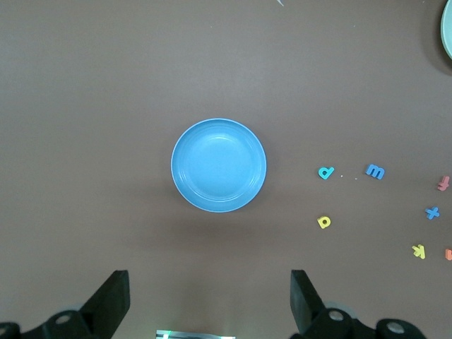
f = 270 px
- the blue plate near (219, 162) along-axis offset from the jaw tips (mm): 426
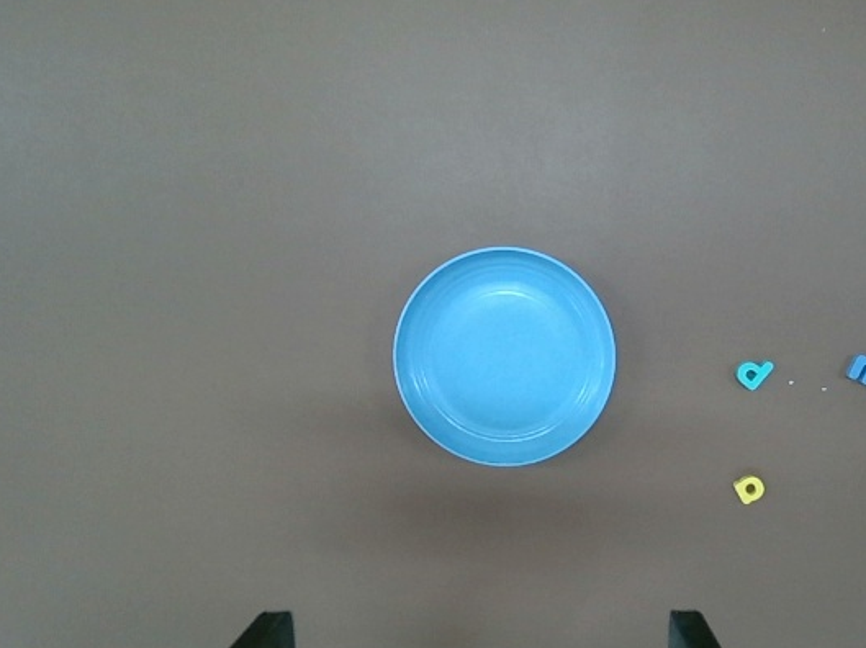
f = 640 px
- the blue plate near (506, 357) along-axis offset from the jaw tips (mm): 424
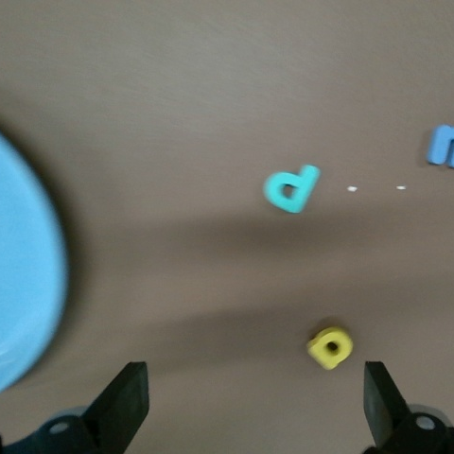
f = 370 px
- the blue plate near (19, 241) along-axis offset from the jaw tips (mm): 51
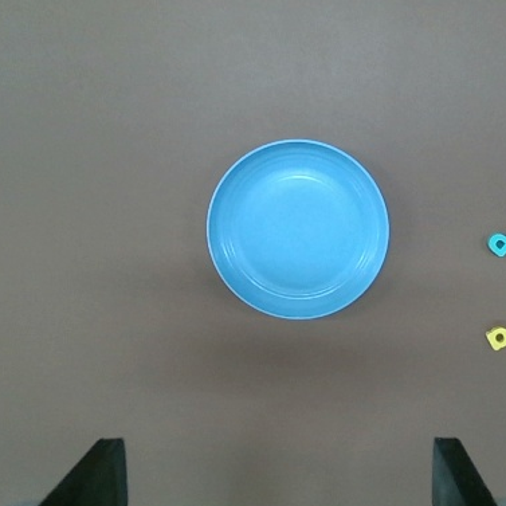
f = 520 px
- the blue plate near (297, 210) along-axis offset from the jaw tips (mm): 422
